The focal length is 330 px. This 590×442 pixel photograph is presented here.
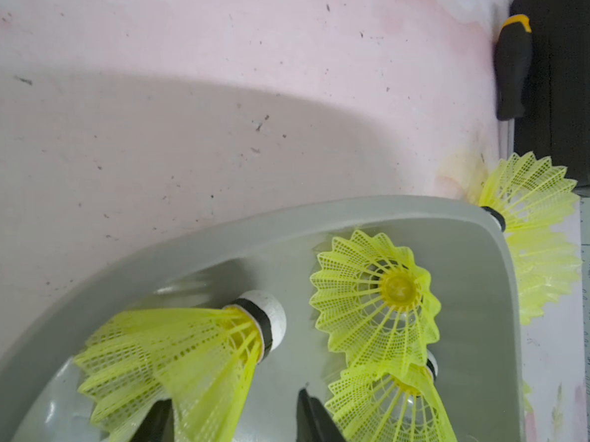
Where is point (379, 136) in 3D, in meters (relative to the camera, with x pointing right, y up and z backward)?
(0.052, 0.051, -0.234)

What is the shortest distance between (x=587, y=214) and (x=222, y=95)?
676mm

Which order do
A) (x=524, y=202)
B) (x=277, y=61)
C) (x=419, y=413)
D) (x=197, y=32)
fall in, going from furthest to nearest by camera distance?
(x=524, y=202), (x=419, y=413), (x=277, y=61), (x=197, y=32)

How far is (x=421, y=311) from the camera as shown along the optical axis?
0.542ft

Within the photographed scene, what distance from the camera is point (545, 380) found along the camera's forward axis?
44.8 cm

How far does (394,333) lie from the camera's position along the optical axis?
0.580 feet

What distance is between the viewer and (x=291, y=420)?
173mm

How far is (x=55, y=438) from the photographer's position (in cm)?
9.9

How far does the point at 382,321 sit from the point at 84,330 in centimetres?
15.2

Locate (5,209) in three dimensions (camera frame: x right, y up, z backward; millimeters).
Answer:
(-94, 4, -95)

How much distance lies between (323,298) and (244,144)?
86 millimetres

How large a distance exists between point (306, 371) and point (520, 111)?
31.1cm

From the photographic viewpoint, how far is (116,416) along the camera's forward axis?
4.23 inches

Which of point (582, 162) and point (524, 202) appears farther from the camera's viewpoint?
point (582, 162)

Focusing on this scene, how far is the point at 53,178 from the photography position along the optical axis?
104 mm

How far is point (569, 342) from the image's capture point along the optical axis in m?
0.51

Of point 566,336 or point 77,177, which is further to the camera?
point 566,336

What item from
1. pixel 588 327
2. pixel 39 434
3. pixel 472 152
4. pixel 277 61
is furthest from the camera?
pixel 588 327

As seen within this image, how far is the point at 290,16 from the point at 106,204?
0.440ft

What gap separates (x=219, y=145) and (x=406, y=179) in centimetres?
15.3

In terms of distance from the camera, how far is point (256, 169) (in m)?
0.16

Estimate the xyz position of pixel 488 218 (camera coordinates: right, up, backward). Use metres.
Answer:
(0.093, 0.001, -0.186)

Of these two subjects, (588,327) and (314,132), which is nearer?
(314,132)
